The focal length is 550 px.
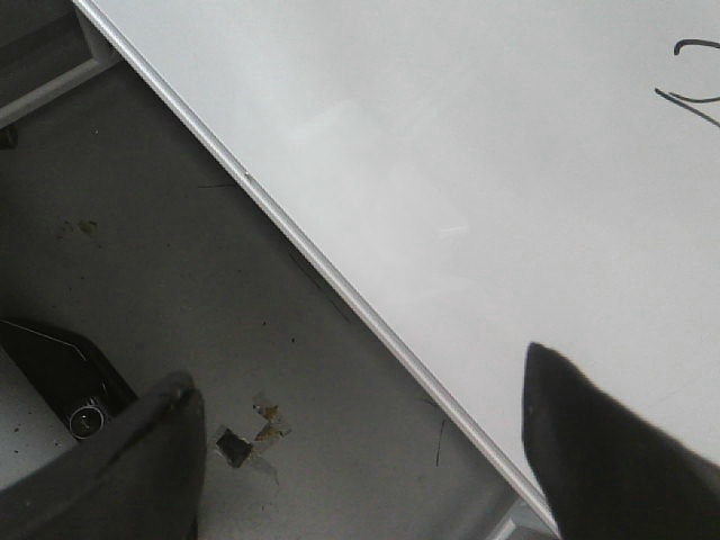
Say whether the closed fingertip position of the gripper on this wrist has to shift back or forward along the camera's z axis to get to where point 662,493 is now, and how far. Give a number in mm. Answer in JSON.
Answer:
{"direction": "back", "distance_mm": 49}

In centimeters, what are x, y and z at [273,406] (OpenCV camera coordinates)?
(-16.7, 30.2, 112.0)

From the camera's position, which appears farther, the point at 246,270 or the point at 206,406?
the point at 246,270

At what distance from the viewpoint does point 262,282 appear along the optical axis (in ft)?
3.912

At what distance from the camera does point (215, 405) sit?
109.7 centimetres

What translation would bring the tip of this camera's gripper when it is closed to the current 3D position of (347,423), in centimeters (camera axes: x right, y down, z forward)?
(-2.3, 31.1, 102.8)

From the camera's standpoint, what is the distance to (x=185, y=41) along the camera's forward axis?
1.610 ft

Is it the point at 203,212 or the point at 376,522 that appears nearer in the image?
the point at 376,522

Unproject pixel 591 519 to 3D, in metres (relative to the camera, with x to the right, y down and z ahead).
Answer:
(0.037, 0.041, 0.088)

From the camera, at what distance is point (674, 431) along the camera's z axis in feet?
1.279

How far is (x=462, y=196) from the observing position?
407mm

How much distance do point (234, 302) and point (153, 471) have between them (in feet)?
3.630

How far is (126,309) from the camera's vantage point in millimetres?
1119

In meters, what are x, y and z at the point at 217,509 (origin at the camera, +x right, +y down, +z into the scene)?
(-0.258, 0.468, 1.037)

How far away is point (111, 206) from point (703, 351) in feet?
3.667

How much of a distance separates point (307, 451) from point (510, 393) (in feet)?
2.471

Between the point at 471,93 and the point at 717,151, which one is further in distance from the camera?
the point at 471,93

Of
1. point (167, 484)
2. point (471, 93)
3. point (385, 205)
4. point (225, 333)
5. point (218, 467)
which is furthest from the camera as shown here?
point (225, 333)

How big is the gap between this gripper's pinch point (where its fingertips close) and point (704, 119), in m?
0.296

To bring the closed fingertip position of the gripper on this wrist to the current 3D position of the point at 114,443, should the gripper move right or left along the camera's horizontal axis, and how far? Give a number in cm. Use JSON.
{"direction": "left", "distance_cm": 3.9}

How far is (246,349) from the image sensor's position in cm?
114.5

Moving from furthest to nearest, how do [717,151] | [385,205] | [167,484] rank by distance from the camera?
[385,205] > [717,151] > [167,484]

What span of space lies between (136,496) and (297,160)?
41.0 cm

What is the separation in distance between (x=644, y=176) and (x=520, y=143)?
7.7 centimetres

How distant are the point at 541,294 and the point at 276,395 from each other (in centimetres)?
82.4

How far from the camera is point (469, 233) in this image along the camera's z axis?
0.415m

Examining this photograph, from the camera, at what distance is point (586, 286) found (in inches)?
15.12
